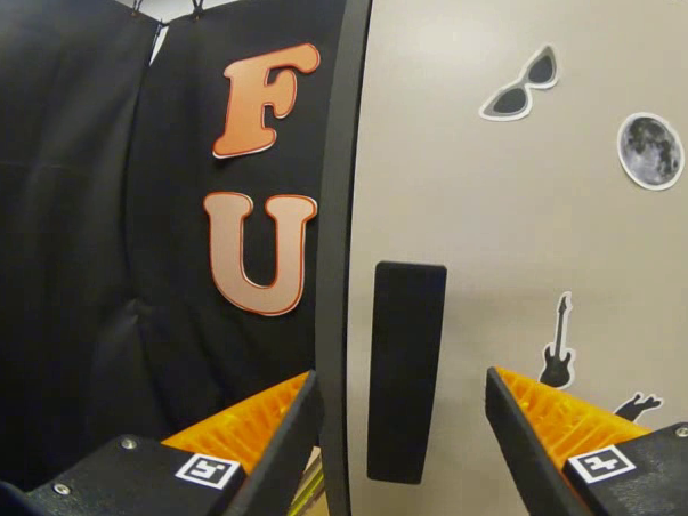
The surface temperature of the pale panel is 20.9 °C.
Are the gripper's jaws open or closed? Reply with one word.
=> Open
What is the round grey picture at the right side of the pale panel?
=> A moon sticker
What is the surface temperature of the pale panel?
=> 20.9 °C
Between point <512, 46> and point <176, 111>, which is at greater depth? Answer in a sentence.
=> Between point <512, 46> and point <176, 111>, the one lying at greater depth is point <176, 111>.
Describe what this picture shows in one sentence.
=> A gripper with orange-lined fingers faces a pale panel with a black handle and several stickers, next to a black curtain bearing the letters F and U.
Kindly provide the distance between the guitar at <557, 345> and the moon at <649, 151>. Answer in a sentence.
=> distance from the guitar at <557, 345> to the moon at <649, 151> is roughly 5.0 in
